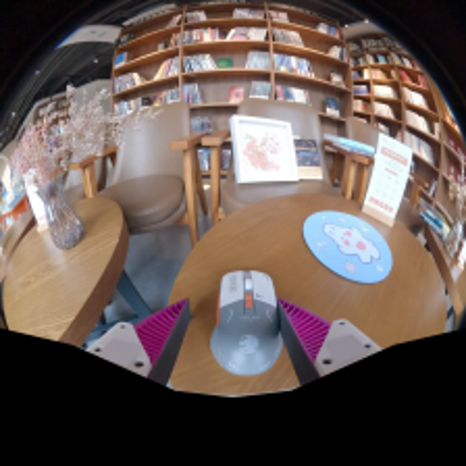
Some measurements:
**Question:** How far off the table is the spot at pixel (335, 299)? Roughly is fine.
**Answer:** around 0in

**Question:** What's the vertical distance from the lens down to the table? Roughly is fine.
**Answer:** around 8in

